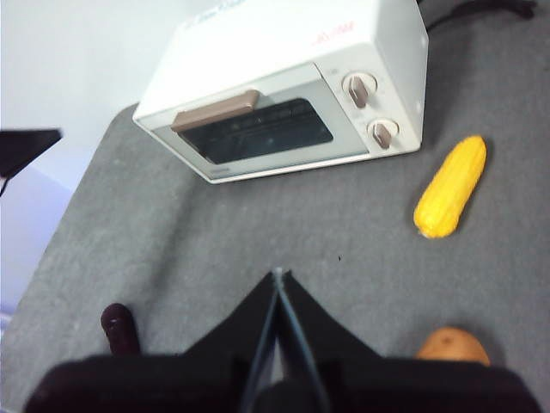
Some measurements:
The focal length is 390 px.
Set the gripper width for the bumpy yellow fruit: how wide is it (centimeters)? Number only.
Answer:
4.1
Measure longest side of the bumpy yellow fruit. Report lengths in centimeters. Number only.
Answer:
13.2
